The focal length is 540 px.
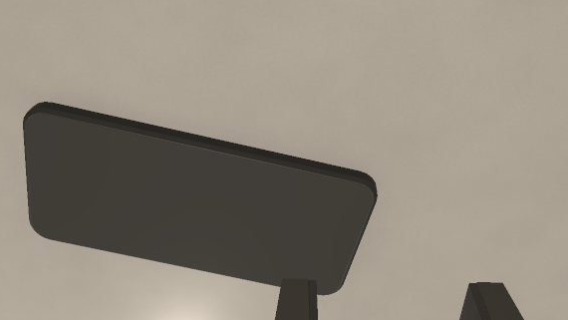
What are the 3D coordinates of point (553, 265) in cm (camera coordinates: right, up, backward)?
(12.3, -4.8, -24.6)

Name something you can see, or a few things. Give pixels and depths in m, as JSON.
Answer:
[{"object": "phone", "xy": [191, 198], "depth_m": 0.229}]

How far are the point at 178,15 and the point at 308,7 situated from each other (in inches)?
1.83

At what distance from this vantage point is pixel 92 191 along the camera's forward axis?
231 mm

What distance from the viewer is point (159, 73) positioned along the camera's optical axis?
207 millimetres

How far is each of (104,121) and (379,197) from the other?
11.7 cm

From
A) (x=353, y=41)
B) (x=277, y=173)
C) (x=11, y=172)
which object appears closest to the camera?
(x=353, y=41)

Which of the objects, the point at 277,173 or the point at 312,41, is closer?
the point at 312,41

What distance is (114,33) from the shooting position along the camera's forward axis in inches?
7.86

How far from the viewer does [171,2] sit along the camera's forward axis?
0.629 feet

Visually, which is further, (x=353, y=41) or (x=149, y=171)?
(x=149, y=171)

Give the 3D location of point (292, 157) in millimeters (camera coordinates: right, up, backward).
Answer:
(3, 1, -221)

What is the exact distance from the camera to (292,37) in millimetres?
195

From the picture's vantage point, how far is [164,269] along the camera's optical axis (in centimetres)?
26.5

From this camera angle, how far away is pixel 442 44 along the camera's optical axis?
7.58 inches

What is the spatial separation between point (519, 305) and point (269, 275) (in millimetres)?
123

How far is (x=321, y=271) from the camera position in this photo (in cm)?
24.7

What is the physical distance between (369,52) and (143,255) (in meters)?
0.14
